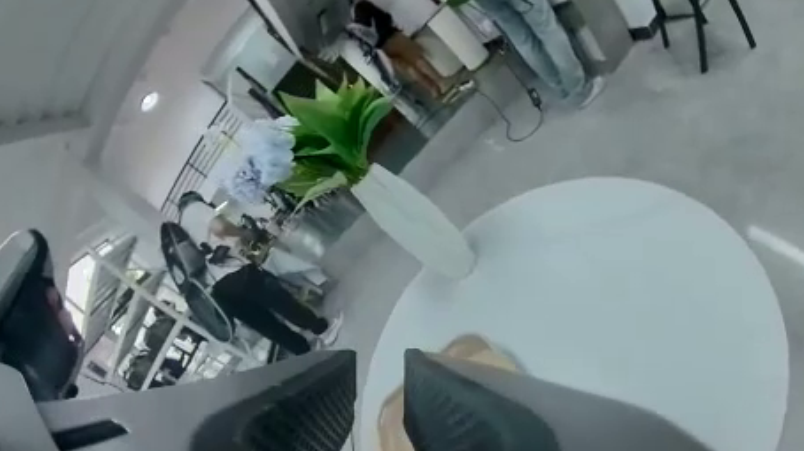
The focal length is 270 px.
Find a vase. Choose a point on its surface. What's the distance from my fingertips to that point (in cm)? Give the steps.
Where the fingertips would meet: at (364, 346), depth ~ 10.7 cm
Vase: at (409, 221), depth ~ 34.0 cm
Forward = object depth - fingertip depth = 34.0 - 10.7 = 23.3 cm
Right of the fingertips ~ 4.4 cm
Down from the fingertips ~ -5.2 cm
Total distance = sqrt(forward**2 + right**2 + down**2) = sqrt(23.3**2 + 4.4**2 + (-5.2)**2) = 24.3 cm
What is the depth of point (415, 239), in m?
0.35
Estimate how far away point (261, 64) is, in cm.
698.6
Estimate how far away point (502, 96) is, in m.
2.16
